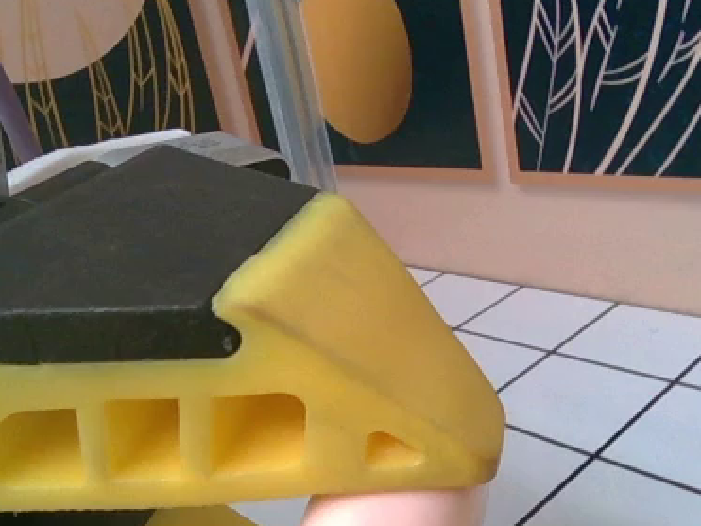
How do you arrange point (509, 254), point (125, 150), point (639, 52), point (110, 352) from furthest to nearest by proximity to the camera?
point (509, 254)
point (639, 52)
point (125, 150)
point (110, 352)

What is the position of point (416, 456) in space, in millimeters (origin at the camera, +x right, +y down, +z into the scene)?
(7, 21, 81)

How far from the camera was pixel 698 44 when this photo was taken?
1.717ft

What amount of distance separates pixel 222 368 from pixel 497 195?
0.650 metres

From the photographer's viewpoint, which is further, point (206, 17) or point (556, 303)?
point (206, 17)

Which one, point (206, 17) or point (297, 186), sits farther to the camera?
point (206, 17)

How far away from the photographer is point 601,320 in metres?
0.616

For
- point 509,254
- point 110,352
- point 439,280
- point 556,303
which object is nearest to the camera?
point 110,352

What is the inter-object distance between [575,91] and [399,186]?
0.777 ft

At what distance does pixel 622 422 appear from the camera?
475 millimetres

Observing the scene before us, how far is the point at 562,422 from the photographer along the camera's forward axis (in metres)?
0.488

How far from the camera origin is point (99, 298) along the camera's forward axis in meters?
0.073

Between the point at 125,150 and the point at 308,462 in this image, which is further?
the point at 125,150

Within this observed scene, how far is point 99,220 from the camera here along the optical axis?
91mm

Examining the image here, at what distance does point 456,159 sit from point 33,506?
2.208ft

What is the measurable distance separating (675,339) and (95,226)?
55.0 centimetres

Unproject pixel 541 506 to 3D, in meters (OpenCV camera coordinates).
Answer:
(0.109, 0.138, 0.415)

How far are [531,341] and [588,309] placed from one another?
0.071 metres

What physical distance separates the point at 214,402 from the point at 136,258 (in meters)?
0.018

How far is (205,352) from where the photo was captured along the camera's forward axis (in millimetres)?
72

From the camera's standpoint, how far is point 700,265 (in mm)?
573

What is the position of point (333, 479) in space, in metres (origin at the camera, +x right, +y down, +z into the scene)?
(-0.002, 0.024, 0.080)

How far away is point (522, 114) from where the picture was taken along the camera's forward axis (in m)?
0.651
